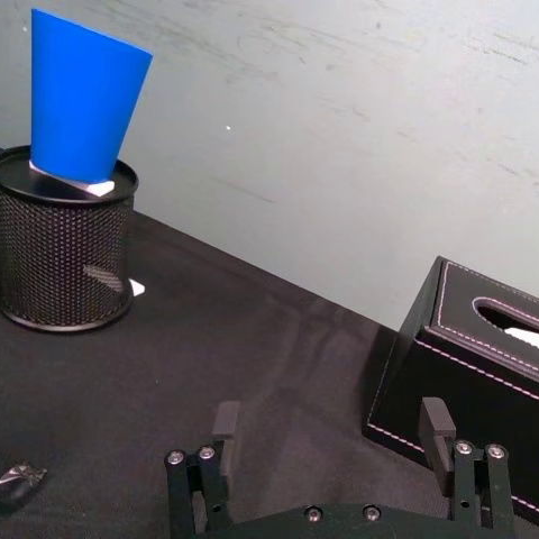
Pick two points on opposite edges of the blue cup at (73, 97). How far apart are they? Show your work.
True span ≈ 9.0 cm
Endpoints: (47, 186), (93, 31)
Span in pixels = sqrt((93 - 47)^2 + (186 - 31)^2) = 162 px
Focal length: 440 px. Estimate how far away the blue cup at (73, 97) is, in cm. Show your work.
Distance from the camera = focal length * true span / span in pixels = 440 * 9.0 / 162 = 24.4 cm
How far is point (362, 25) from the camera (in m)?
0.598
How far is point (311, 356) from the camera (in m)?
0.351
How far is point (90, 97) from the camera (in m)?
0.234
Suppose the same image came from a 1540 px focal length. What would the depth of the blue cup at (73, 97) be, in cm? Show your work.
Distance from the camera = focal length * true span / span in pixels = 1540 * 9.0 / 162 = 85.6 cm
